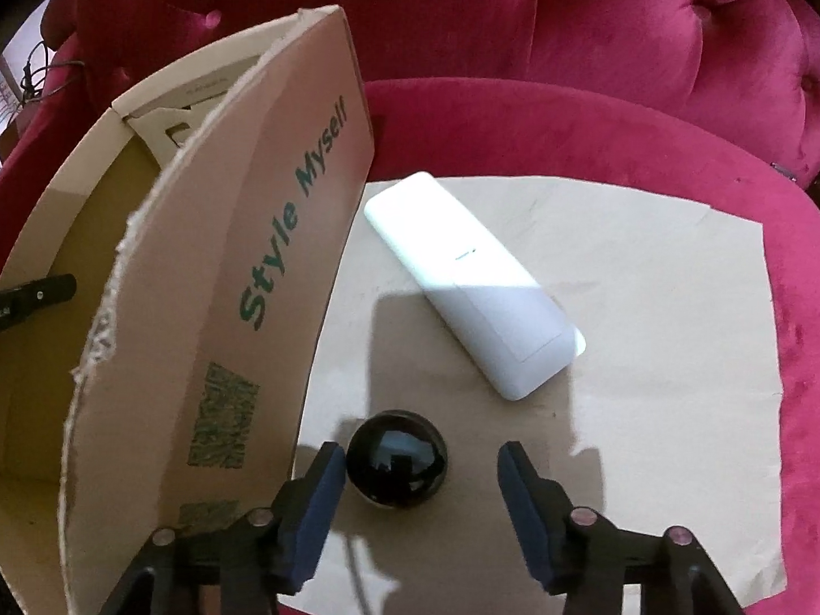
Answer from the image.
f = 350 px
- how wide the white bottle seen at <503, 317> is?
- Best guess: 4.4 centimetres.
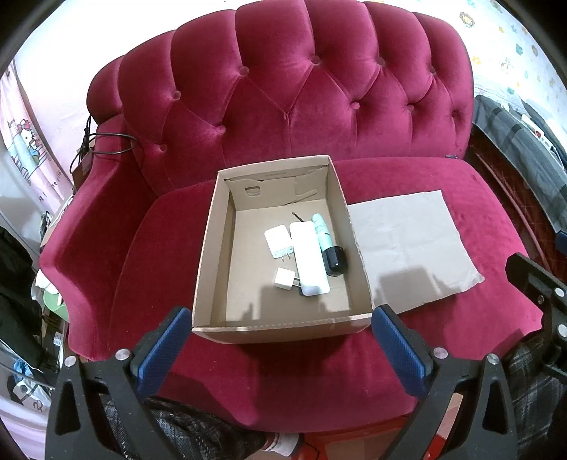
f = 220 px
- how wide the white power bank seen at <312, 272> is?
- Best guess: 4.4 centimetres.
